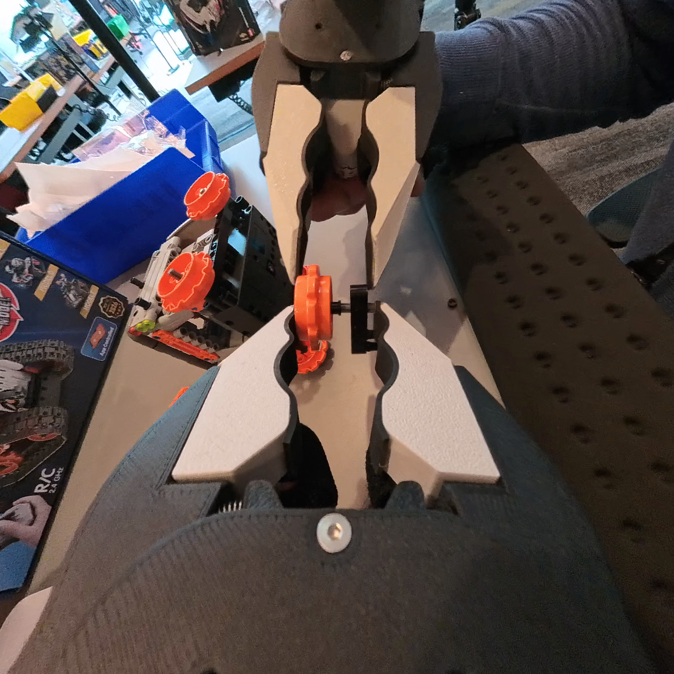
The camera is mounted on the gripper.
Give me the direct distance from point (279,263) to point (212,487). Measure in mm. 209
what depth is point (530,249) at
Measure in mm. 209
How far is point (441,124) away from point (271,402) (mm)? 283
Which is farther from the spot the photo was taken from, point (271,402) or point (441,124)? point (441,124)
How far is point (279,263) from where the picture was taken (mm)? 244
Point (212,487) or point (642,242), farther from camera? point (642,242)
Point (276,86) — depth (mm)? 146
